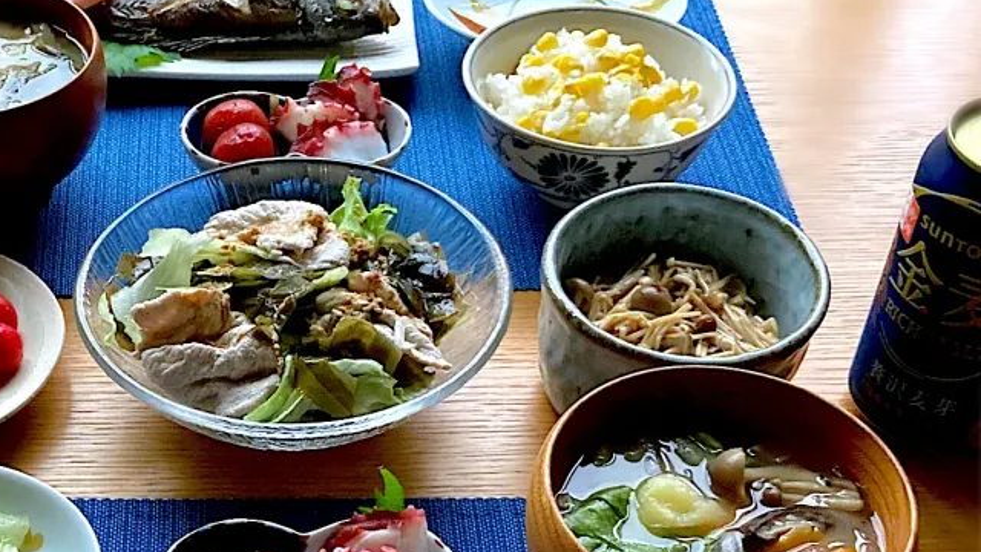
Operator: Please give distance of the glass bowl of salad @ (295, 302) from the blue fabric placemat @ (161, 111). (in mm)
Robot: 216 mm.
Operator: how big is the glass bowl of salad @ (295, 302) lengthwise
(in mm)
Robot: 164 mm.
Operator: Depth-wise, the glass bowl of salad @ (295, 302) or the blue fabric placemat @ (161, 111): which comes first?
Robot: The glass bowl of salad.
